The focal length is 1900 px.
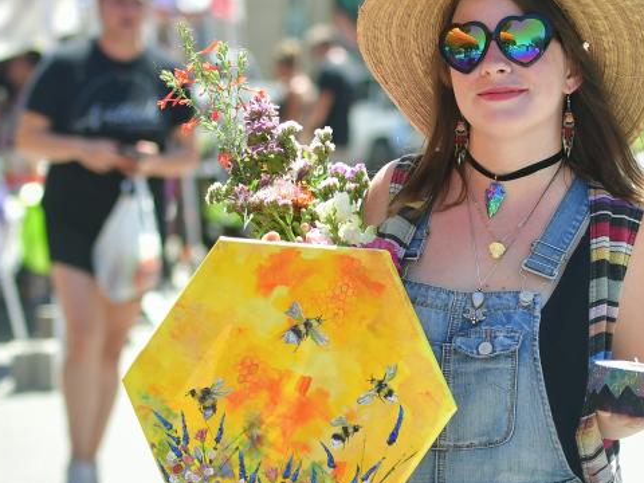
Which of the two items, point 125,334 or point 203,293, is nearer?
point 203,293

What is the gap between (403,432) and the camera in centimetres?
269

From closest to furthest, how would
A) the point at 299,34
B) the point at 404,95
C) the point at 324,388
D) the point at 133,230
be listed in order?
the point at 324,388, the point at 404,95, the point at 133,230, the point at 299,34

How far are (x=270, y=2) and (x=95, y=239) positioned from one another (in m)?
26.1

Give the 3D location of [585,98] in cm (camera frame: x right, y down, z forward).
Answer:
(44, -24, 314)

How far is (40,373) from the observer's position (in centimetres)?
1124

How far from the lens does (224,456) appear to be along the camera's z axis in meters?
2.77

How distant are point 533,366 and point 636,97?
66 centimetres

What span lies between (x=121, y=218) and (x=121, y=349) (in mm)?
597

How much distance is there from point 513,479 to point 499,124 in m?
0.56

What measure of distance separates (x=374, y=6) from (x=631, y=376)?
0.92 meters

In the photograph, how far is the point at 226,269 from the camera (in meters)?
2.75

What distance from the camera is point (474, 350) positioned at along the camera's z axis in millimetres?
2819

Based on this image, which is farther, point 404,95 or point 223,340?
point 404,95

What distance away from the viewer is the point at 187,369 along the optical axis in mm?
2770

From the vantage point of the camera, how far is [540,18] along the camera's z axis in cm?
303

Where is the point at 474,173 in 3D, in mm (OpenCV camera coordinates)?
(247, -110, 3090)

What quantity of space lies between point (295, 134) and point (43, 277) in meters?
12.0

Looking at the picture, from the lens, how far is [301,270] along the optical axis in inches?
108

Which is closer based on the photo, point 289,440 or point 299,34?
point 289,440

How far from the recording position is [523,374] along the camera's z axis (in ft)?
9.27

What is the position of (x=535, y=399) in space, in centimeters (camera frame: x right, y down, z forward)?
(32, 24, 282)

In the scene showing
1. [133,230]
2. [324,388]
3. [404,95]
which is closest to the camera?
[324,388]
